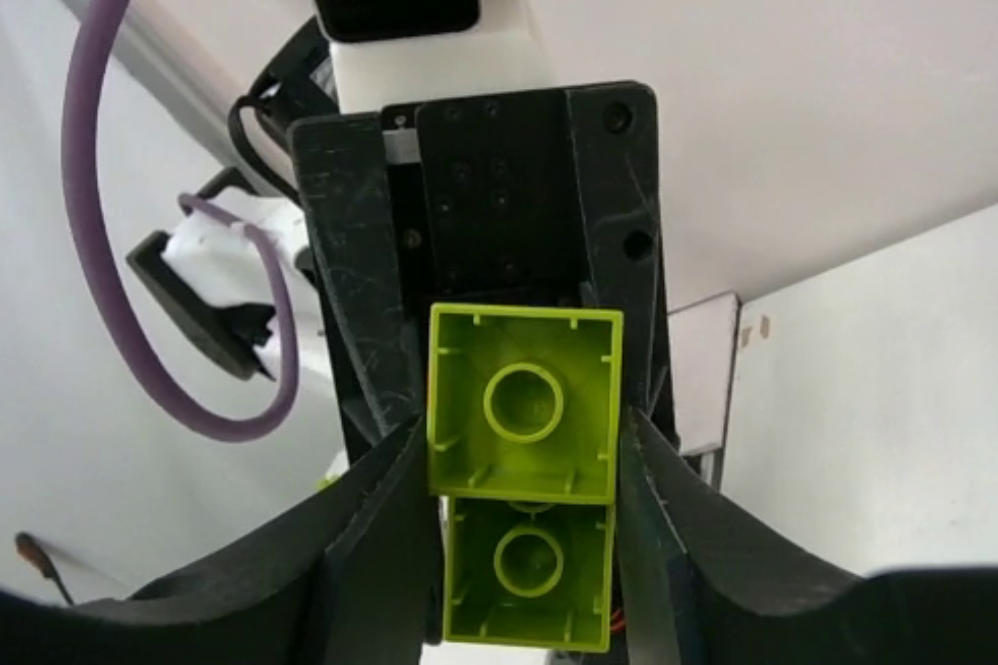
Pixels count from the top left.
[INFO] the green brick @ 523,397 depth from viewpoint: 13.6 centimetres
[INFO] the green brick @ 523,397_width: 3.1 centimetres
